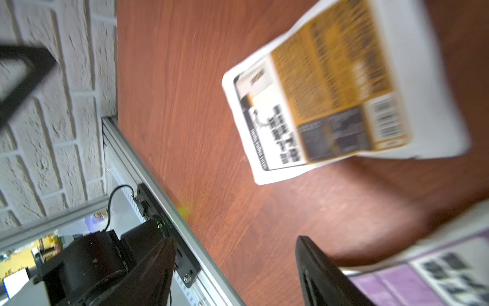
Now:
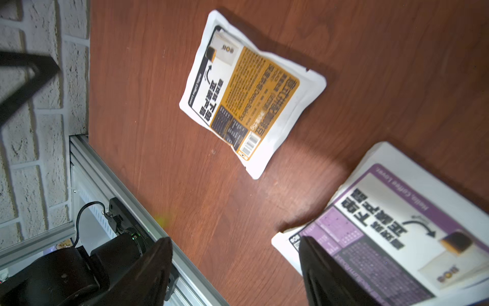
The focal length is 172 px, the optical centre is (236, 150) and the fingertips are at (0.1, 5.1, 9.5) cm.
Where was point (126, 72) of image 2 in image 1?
[152, 57]
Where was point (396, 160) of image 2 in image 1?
out of view
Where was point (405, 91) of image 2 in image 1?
out of view
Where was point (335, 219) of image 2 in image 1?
[406, 280]
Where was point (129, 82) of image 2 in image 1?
[155, 69]
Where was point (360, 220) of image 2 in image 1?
[450, 292]
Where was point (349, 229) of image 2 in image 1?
[426, 297]
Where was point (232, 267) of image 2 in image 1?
[256, 279]
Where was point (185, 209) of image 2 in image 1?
[210, 211]
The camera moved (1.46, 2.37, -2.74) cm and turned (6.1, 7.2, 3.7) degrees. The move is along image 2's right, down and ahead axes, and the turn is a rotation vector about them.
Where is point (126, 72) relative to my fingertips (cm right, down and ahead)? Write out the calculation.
In image 1: (152, 57)
Lens distortion: small
With the camera's turn undone = (152, 57) rotated by (-6.1, -7.2, -3.7) degrees = (123, 80)
Disparity in y = 80 - 72 = 8 px, too small to triangulate
Estimated depth ≈ 24.7 cm
Right of the camera ≈ -15.7 cm
Down from the camera ≈ -10.4 cm
From the fingertips = (right, down, depth) - fingertips = (-15.7, -10.4, 24.7) - (0.1, 5.1, 9.5) = (-15.8, -15.5, 15.2) cm
Between the fingers? no
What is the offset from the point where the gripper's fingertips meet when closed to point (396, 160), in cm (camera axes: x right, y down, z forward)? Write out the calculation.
In image 1: out of view, so can't triangulate
Estimated depth ≈ 11.3 cm
Right of the camera = (x - centre x) * depth / focal length = (396 - 236) * 11.3 / 172 = 10.5 cm
Down from the camera = (y - centre y) * depth / focal length = (160 - 150) * 11.3 / 172 = 0.7 cm
From the fingertips = (right, down, depth) - fingertips = (10.5, 0.7, 11.3) - (0.1, 5.1, 9.5) = (10.4, -4.4, 1.8) cm
Between the fingers? no
